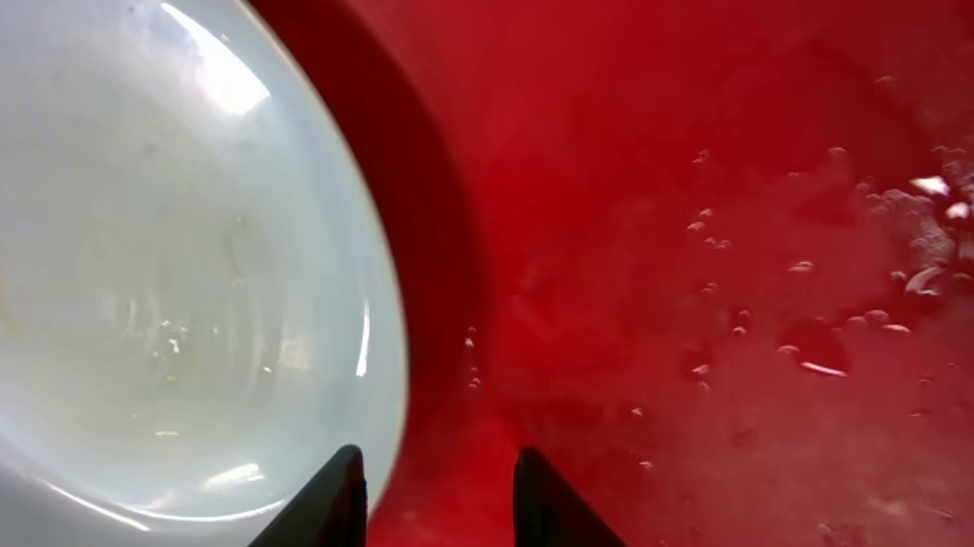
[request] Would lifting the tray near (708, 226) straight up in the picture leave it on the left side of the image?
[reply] no
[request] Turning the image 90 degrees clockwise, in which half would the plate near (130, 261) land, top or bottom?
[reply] top
